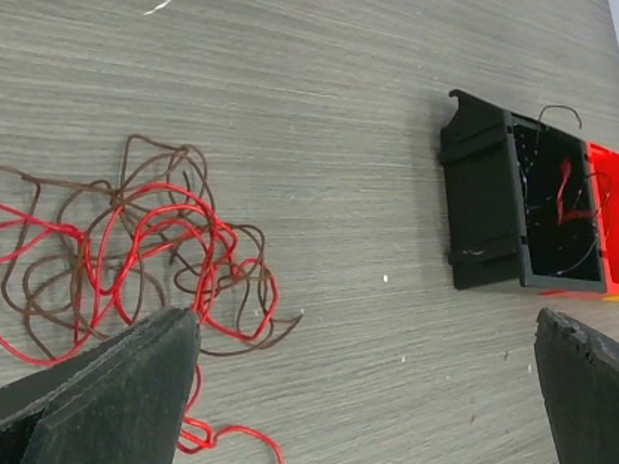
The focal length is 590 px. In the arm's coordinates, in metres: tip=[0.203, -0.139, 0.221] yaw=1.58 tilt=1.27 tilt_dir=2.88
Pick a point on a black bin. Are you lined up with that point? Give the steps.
Black bin: pixel (503, 159)
Where the gripper would land if it went straight down: (109, 373)
Gap right in the image ≈ 0.249 m
Gap up in the image ≈ 0.170 m
Image right, in the arm's axes = (cos(yaw), sin(yaw)) = (cos(1.58), sin(1.58)) = (-0.009, 1.000)
Image up, in the arm's axes = (-sin(yaw), cos(yaw)) = (-1.000, -0.009)
Move = gap right × image right + gap up × image up = 0.249 × (-0.009, 1.000) + 0.170 × (-1.000, -0.009) = (-0.172, 0.247) m
Goal = tip + move = (0.203, -0.139) + (-0.172, 0.247) = (0.031, 0.108) m
Length of the move = √((-0.172)² + 0.247²) = 0.301 m
Lined up (within 0.02 m)? 0.301 ≥ 0.02, so no
